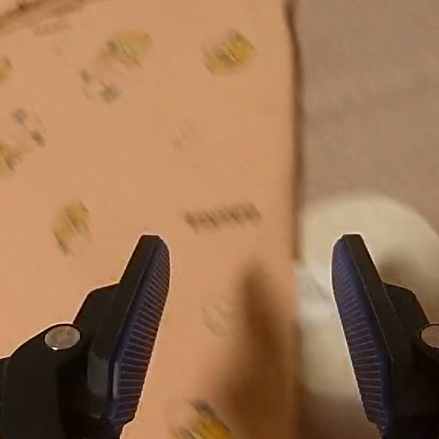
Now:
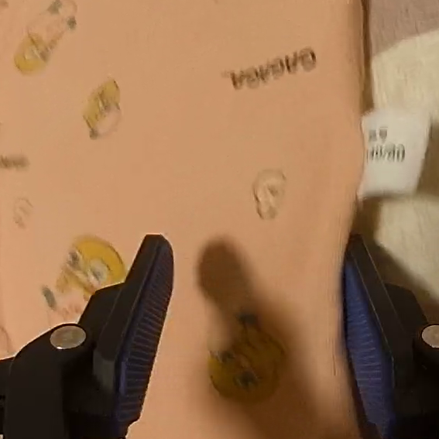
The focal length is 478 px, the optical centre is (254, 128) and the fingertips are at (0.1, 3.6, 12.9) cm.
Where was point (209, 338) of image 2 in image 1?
[170, 418]
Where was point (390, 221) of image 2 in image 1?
[313, 343]
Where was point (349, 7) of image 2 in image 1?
[287, 177]
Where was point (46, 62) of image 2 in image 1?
[13, 170]
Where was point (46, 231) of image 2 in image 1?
[18, 327]
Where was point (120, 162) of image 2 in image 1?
[88, 276]
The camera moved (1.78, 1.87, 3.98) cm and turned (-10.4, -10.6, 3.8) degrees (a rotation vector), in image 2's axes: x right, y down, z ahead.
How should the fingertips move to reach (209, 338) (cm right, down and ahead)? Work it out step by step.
Same point in image 1: (170, 418)
Lens distortion: too large to triangulate
Depth ≈ 12.4 cm
Right of the camera ≈ -1.3 cm
Down from the camera ≈ 5.9 cm
Offset = (right, down, depth) - fingertips = (-1.3, 5.9, 12.4) - (0.1, 3.6, 12.9) = (-1.4, 2.3, -0.5) cm
Between the fingers? no
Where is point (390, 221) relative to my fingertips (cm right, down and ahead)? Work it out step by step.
Same point in image 1: (313, 343)
Lens distortion: too large to triangulate
Depth ≈ 10.9 cm
Right of the camera = (x - centre x) * depth / focal length = (390 - 254) * 10.9 / 478 = 3.1 cm
Down from the camera = (y - centre y) * depth / focal length = (221 - 128) * 10.9 / 478 = 2.1 cm
Offset = (right, down, depth) - fingertips = (3.1, 2.1, 10.9) - (0.1, 3.6, 12.9) = (3.0, -1.5, -2.0) cm
Between the fingers? no
